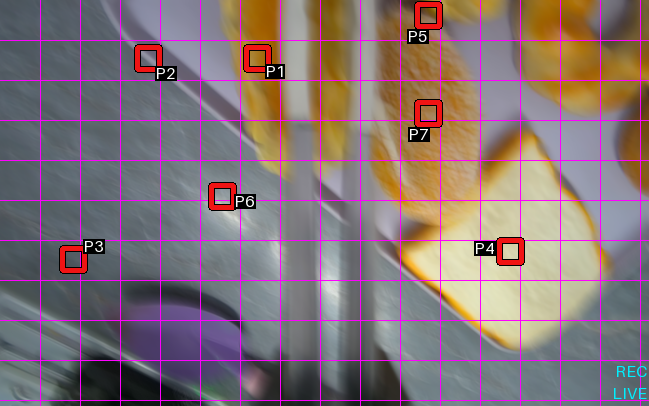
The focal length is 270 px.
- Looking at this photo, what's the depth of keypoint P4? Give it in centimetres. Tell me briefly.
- 18.8 centimeters, roughly.
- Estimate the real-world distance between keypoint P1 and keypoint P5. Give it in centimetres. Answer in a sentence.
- It's about 8.6 centimeters.
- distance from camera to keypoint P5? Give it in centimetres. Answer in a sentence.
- Its depth is about 13.5 centimeters.
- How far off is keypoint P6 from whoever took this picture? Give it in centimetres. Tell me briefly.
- Roughly 19.0 centimeters.
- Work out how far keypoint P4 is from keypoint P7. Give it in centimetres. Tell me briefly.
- Best guess: 12.4 centimeters.
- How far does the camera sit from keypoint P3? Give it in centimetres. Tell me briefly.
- Estimated at 19.7 centimeters.
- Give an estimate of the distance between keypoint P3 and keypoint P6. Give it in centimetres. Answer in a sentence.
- That's roughly 12.0 centimeters.
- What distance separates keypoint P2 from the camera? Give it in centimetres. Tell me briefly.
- 15.1 centimeters, roughly.
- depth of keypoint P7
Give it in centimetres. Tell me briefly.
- Close to 12.8 centimeters.
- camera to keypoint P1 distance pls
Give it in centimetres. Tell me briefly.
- 11.8 centimeters, roughly.
